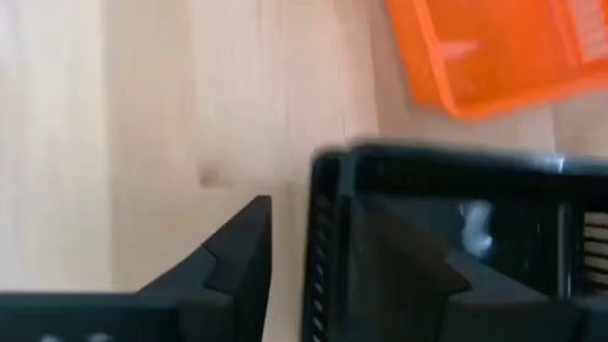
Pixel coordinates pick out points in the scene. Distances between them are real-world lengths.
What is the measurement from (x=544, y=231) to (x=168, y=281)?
206mm

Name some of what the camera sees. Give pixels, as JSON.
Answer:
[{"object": "black basket", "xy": [469, 250]}]

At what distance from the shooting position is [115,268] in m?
0.19

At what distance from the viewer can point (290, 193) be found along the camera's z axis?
0.20m

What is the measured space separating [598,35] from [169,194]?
0.782 ft

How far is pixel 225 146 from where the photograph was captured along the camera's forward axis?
199mm

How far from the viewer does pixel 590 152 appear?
0.710 ft

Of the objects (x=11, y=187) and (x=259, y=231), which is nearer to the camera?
(x=259, y=231)

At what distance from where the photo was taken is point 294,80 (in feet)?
0.67

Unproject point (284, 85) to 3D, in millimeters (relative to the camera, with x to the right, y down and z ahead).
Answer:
(-11, -45, 203)

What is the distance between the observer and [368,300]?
0.09m

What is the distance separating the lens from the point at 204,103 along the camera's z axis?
0.655 ft

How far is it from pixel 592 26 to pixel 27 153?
0.30m

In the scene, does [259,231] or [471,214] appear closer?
[259,231]

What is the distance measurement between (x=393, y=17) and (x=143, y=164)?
15.0 cm

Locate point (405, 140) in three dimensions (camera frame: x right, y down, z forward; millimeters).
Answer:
(52, -16, 206)

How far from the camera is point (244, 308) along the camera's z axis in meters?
0.07

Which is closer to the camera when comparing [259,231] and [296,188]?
[259,231]
